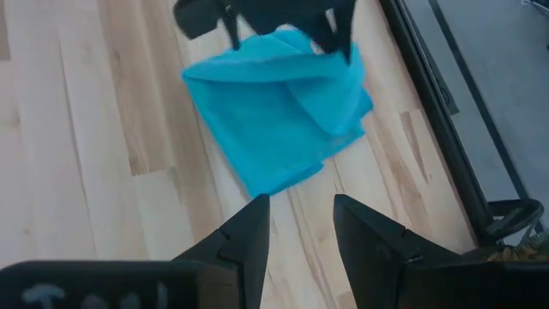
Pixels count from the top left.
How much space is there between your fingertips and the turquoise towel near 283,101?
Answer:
The fingertips are 257 mm from the turquoise towel near 283,101.
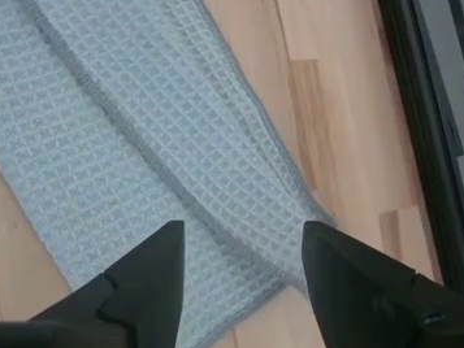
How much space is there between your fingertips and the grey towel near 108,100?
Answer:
The fingertips are 156 mm from the grey towel near 108,100.
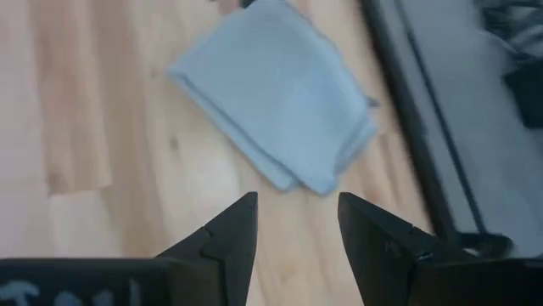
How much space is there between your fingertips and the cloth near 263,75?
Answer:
The fingertips are 240 mm from the cloth near 263,75.
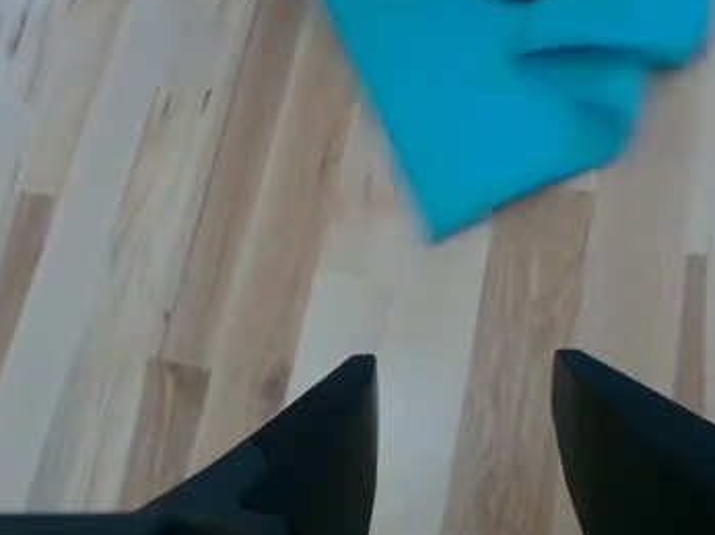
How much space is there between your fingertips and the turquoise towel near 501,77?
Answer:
The fingertips are 274 mm from the turquoise towel near 501,77.
